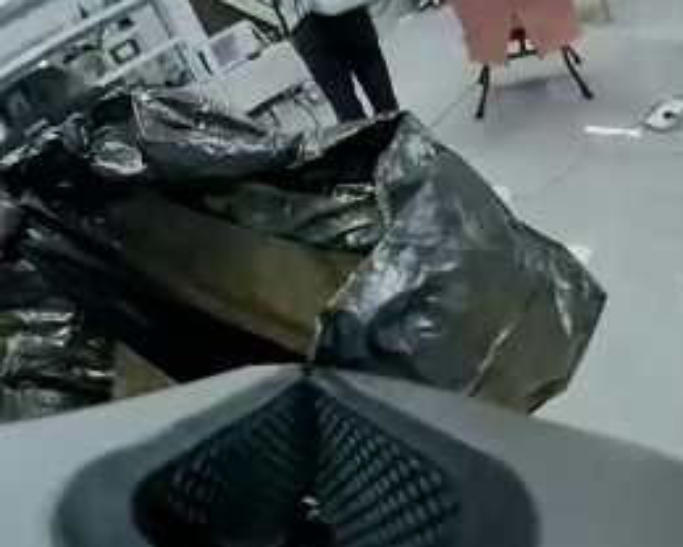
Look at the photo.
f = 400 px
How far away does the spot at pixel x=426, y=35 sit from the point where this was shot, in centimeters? 363.6 centimeters
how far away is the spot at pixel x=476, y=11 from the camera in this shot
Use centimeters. 140.8 centimeters
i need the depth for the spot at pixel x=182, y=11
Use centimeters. 270.8 centimeters
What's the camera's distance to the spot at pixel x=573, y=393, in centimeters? 93.3 centimeters
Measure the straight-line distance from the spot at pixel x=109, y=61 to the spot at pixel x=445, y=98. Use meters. 2.526 meters
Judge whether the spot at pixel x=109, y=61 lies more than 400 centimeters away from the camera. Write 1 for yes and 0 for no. 0
